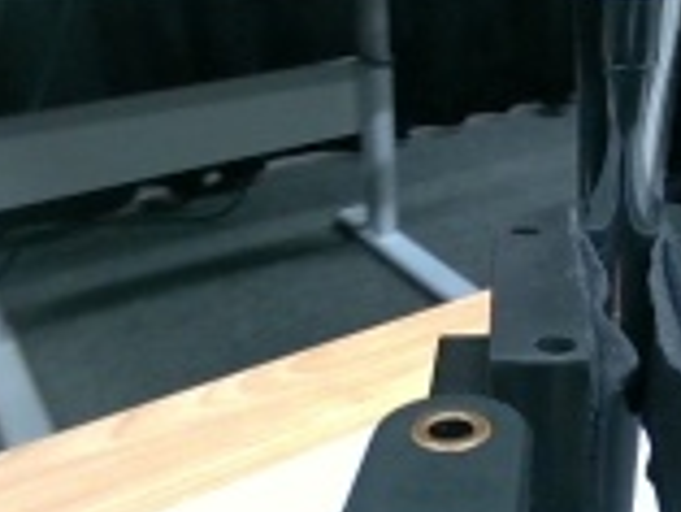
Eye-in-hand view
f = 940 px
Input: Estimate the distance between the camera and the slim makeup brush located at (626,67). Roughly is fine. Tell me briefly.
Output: It's about 0.1 m away.
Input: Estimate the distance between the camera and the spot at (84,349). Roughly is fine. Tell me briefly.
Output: It's about 1.7 m away.
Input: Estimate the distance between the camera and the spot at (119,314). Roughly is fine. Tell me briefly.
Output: It's about 1.8 m away.
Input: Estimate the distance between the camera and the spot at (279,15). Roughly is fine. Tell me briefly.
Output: It's about 2.0 m away.
